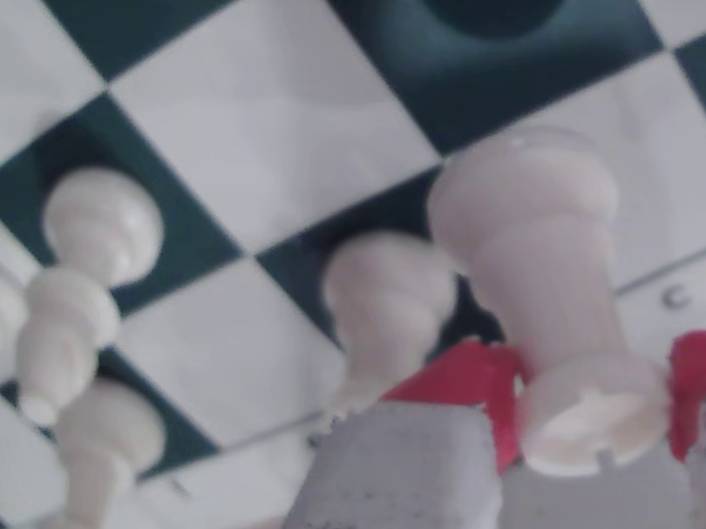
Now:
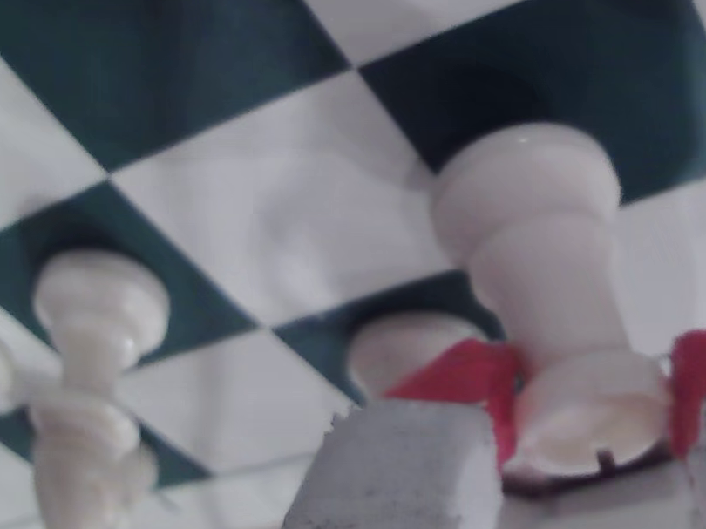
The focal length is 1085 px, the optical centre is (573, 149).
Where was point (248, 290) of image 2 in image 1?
[231, 210]
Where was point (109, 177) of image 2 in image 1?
[107, 87]
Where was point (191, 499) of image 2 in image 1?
[199, 480]
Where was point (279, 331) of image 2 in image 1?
[261, 258]
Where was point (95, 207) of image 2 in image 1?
[97, 122]
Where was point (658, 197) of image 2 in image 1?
[581, 92]
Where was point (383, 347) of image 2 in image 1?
[349, 262]
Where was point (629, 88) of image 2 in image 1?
out of view
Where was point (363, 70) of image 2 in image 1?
out of view
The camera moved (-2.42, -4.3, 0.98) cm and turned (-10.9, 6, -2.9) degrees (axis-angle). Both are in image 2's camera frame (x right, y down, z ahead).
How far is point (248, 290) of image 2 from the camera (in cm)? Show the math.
Same point in image 1: (231, 210)
Lens distortion: too large to triangulate
Estimated depth ≈ 14.2 cm
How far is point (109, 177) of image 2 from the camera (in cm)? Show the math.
Same point in image 1: (107, 87)
Lens distortion: too large to triangulate
Estimated depth ≈ 12.3 cm
